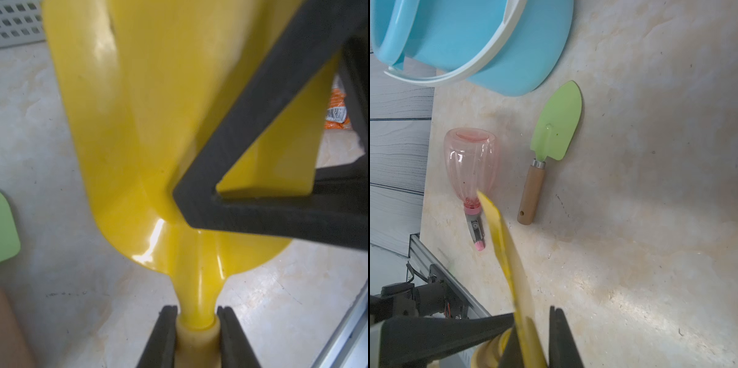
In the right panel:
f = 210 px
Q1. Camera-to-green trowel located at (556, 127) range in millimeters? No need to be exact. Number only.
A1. 268

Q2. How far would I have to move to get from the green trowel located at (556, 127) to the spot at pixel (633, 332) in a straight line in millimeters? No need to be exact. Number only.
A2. 226

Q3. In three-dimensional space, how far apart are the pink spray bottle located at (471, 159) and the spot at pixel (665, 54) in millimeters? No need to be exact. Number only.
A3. 251

